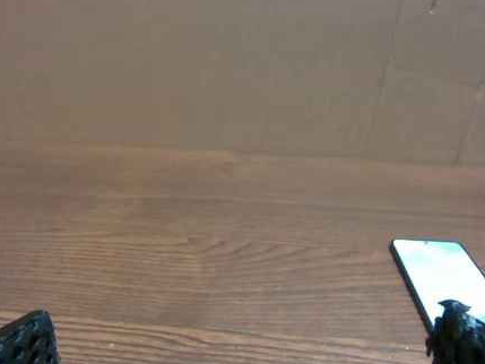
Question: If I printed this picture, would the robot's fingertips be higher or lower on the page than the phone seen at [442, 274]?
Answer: Lower.

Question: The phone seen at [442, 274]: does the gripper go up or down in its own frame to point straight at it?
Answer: Down.

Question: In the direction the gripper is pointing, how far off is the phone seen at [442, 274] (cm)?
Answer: Approx. 21.7 cm.

